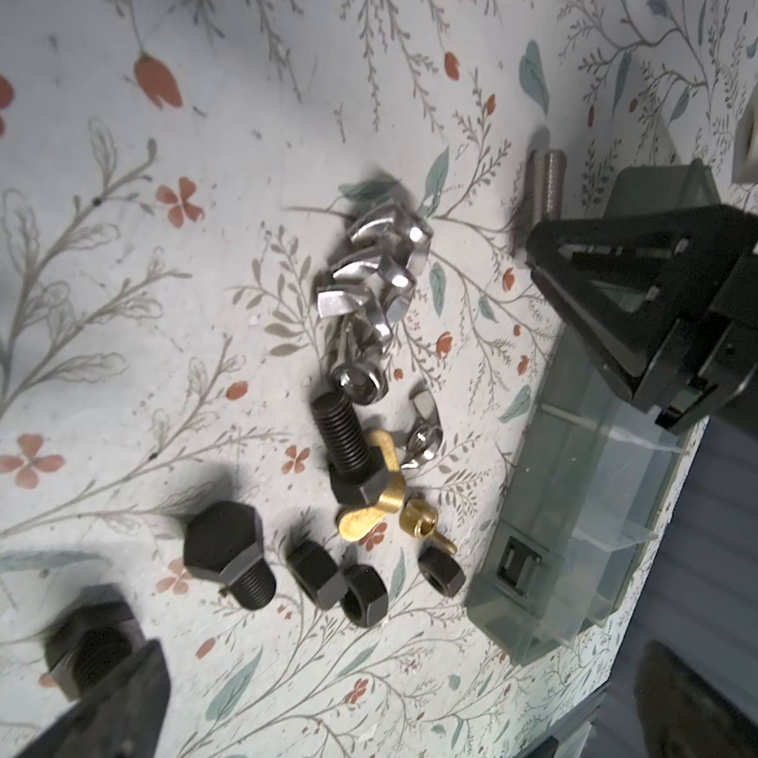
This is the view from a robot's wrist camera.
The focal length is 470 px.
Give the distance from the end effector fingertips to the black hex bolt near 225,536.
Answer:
3.2 inches
